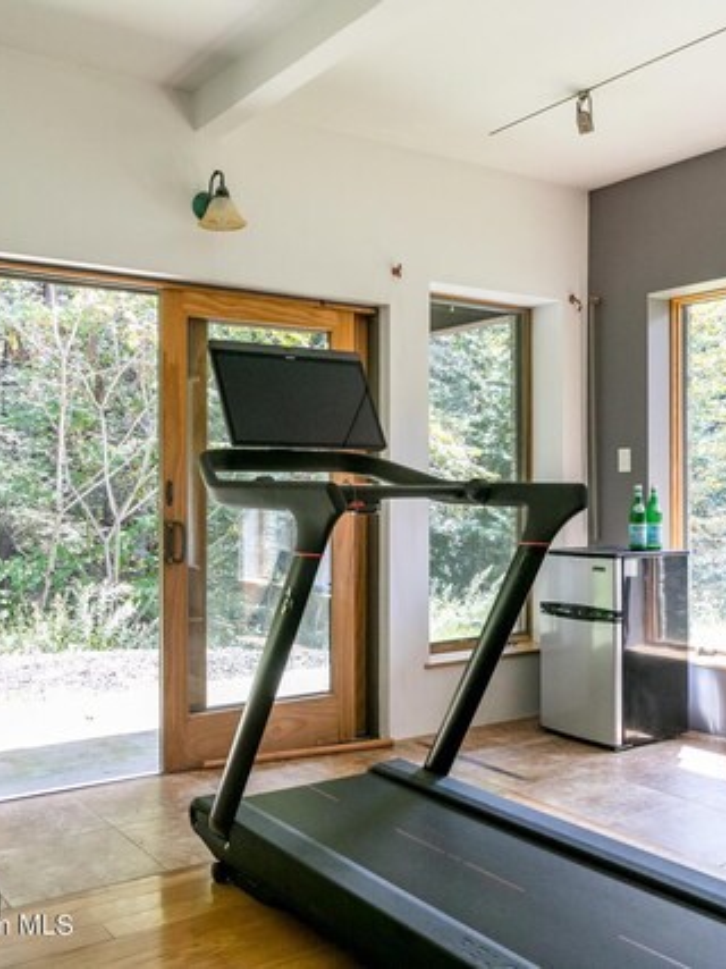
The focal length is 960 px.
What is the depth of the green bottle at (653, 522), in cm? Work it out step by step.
Opposite edges: (653, 485), (653, 550)
Actual size ≈ 31.8 cm
Size in pixels = 550 − 485 = 65 px
Distance from the camera = focal length × actual size / size in pixels = 960 × 31.8 / 65 = 469.7 cm
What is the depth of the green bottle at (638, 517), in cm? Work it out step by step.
Opposite edges: (637, 485), (636, 550)
Actual size ≈ 32.3 cm
Size in pixels = √((637 − 636)² + (550 − 485)²) = 65 px
Distance from the camera = focal length × actual size / size in pixels = 960 × 32.3 / 65 = 477.0 cm
